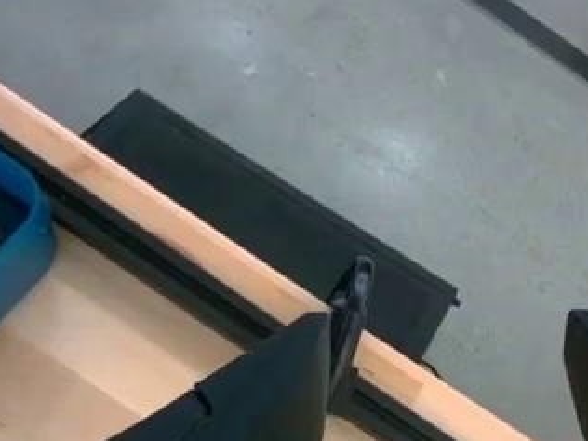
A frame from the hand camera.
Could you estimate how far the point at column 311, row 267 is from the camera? Approximately 0.67 metres.
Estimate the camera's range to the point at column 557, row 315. Its depth is about 1.20 metres.
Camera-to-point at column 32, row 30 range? Somewhere near 1.33 metres.
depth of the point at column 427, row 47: About 1.40 metres from the camera.
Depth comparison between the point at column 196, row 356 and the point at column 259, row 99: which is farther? The point at column 259, row 99 is the more distant one.
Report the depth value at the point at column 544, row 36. About 1.45 metres from the camera.
